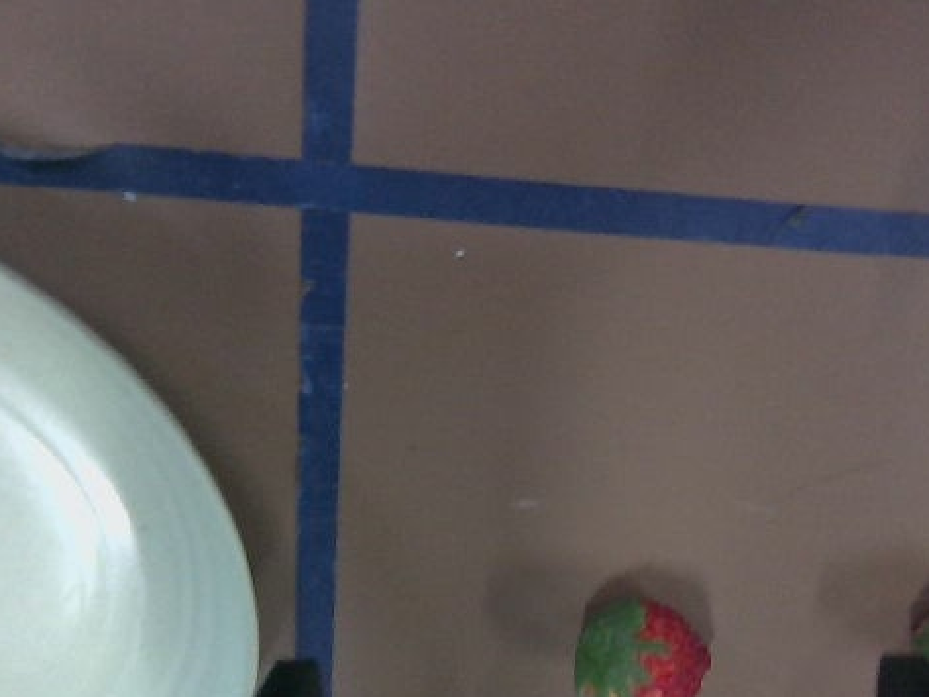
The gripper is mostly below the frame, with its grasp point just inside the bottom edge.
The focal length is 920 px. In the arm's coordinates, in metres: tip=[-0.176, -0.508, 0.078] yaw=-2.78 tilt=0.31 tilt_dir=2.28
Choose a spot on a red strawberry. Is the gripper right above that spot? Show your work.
Red strawberry: at (643, 662)
Where the gripper would land: (550, 476)
Error right in the picture ~ 0.019 m
Error up in the picture ~ -0.040 m
Picture right, in the arm's axes = (cos(yaw), sin(yaw)) = (cos(-2.78), sin(-2.78)) = (-0.935, -0.354)
Picture up, in the arm's axes = (-sin(yaw), cos(yaw)) = (0.354, -0.935)
Move = error right * picture right + error up * picture up = 0.019 * (-0.935, -0.354) + (-0.040) * (0.354, -0.935) = (-0.032, 0.031) m
Goal = tip + move = (-0.176, -0.508) + (-0.032, 0.031) = (-0.208, -0.477) m
Distance to move = sqrt((-0.032)**2 + 0.031**2) = 0.045 m
Lined up (within 0.02 m)? 0.045 >= 0.02, so no
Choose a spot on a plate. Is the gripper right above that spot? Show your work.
Plate: at (71, 617)
Where the gripper would land: (550, 476)
Error right in the picture ~ -0.117 m
Error up in the picture ~ -0.026 m
Picture right, in the arm's axes = (cos(yaw), sin(yaw)) = (cos(-2.78), sin(-2.78)) = (-0.935, -0.354)
Picture up, in the arm's axes = (-sin(yaw), cos(yaw)) = (0.354, -0.935)
Move = error right * picture right + error up * picture up = -0.117 * (-0.935, -0.354) + (-0.026) * (0.354, -0.935) = (0.100, 0.066) m
Goal = tip + move = (-0.176, -0.508) + (0.100, 0.066) = (-0.076, -0.442) m
Distance to move = sqrt(0.100**2 + 0.066**2) = 0.120 m
Lined up (within 0.02 m)? 0.120 >= 0.02, so no
